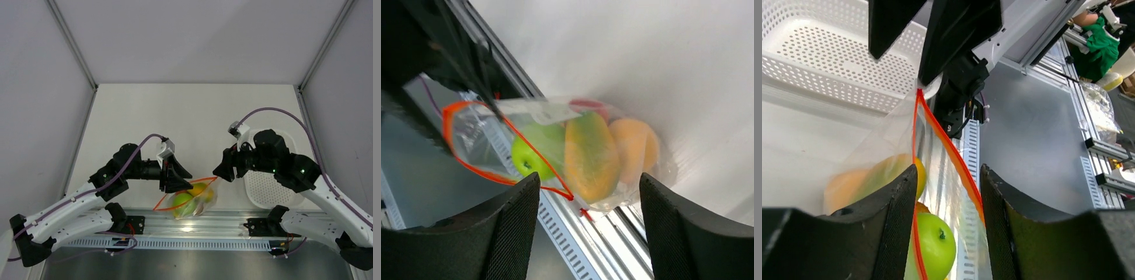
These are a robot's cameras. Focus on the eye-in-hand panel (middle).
How deep is the orange round fruit seen at (635, 147) relative to the fingertips, in the gripper's pointing direction? Report lengths in centimeters. Round it. Answer: About 15 cm.
What's the sideways correction so the jaws line up with the orange round fruit seen at (635, 147)? Report lengths in centimeters. Round it. Answer: It comes to 6 cm to the right.
From fingertips to the long yellow fruit seen at (590, 157), what's the distance? Report lengths in centimeters. Round it. Answer: That's about 16 cm.
